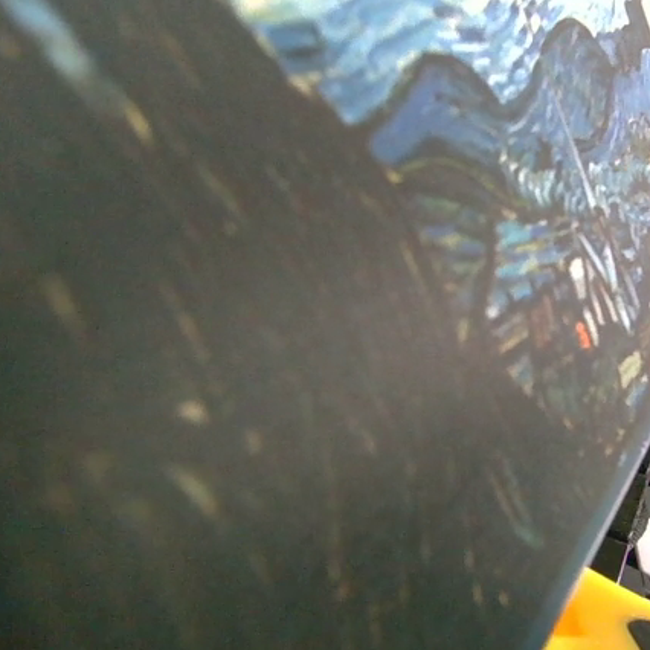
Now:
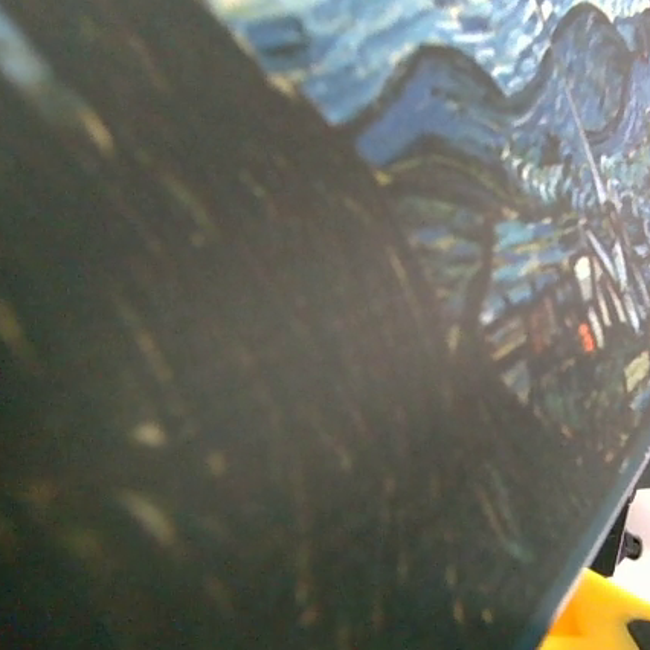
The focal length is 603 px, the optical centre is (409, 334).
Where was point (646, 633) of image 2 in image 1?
on the gripper
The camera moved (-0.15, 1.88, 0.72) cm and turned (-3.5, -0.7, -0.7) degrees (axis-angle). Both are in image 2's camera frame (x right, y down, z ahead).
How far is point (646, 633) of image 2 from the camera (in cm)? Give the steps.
In image 1: it moves with the camera, so can't triangulate
Depth by eye ≈ 6.0 cm
